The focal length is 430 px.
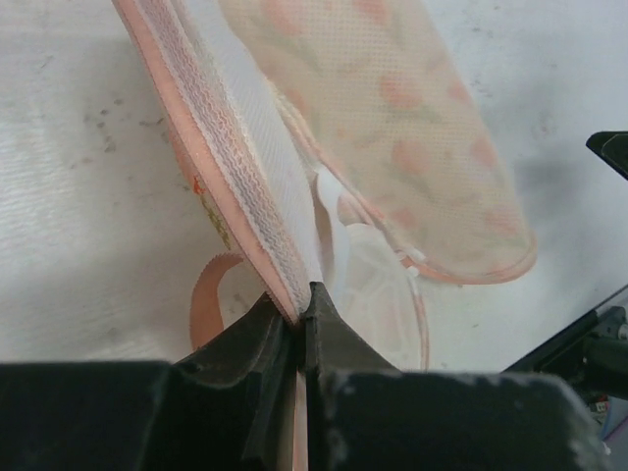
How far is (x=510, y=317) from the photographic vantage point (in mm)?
407

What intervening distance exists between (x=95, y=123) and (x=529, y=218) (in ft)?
1.29

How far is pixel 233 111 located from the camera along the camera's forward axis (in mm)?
107

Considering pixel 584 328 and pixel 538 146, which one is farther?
pixel 584 328

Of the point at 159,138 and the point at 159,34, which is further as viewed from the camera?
the point at 159,138

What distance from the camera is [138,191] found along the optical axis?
0.23m

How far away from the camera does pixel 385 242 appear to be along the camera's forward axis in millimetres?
299

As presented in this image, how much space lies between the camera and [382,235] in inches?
11.72

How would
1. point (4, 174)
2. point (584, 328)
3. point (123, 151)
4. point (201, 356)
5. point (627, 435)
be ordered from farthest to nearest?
point (627, 435) > point (584, 328) > point (123, 151) > point (4, 174) > point (201, 356)

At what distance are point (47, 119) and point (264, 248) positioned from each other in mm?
161

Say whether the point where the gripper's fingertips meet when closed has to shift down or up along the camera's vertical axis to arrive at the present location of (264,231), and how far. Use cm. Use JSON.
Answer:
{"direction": "up", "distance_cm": 2.0}

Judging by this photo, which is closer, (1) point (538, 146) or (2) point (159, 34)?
(2) point (159, 34)

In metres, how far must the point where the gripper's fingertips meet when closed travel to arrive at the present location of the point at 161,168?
0.13

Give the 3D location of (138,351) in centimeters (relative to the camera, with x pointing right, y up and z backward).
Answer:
(-9.4, -6.3, -22.8)

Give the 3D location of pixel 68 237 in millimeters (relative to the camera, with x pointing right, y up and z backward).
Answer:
(-122, -1, -211)

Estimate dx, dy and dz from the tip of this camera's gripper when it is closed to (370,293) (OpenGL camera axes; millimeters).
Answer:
(44, -22, -147)

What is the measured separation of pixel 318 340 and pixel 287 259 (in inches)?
1.36

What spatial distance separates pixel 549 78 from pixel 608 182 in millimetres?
167

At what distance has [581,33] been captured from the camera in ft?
1.60

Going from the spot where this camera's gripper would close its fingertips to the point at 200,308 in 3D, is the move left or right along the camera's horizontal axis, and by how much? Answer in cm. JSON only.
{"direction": "left", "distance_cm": 6.1}

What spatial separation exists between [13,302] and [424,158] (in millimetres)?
243

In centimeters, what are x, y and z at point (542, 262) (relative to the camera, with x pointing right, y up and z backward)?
(23.6, -2.8, -43.6)

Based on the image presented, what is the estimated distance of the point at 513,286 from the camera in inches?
16.10

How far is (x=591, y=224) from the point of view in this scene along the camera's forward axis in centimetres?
49.5

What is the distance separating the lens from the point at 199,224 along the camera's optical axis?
246mm

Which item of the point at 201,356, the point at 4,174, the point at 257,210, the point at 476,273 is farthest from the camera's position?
the point at 476,273

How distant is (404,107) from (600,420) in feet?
1.58
